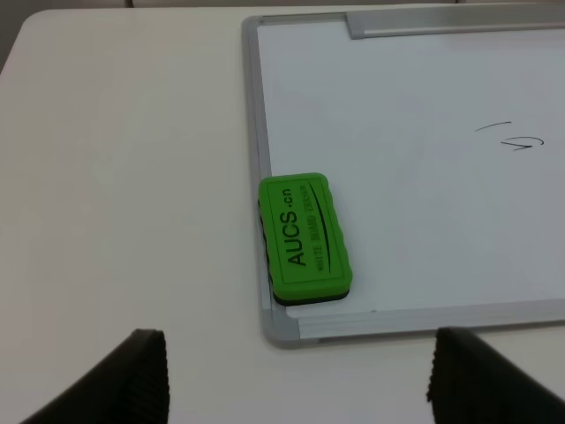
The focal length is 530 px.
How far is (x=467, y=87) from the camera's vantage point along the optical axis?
537mm

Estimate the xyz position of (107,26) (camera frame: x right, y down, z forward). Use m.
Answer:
(-0.194, -0.202, 0.581)

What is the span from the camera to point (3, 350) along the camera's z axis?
367mm

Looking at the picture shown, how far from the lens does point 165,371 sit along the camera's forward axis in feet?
0.394

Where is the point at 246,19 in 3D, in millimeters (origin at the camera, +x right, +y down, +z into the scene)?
(-45, -214, 591)

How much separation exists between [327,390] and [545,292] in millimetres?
179

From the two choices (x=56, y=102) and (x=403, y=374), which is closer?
(x=403, y=374)

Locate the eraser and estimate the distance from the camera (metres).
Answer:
(304, 236), 0.397 metres

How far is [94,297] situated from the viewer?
39.2cm

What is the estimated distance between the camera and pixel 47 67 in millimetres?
541

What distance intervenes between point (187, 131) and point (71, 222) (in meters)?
0.132

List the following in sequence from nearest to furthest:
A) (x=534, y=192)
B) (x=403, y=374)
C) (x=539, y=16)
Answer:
(x=403, y=374) → (x=534, y=192) → (x=539, y=16)

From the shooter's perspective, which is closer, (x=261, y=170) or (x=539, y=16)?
(x=261, y=170)

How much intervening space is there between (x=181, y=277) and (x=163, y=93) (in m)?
0.209

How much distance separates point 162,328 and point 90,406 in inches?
11.79

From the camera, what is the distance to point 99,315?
0.383m

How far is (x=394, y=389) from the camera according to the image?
1.150 feet

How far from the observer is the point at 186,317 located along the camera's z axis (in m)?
0.382
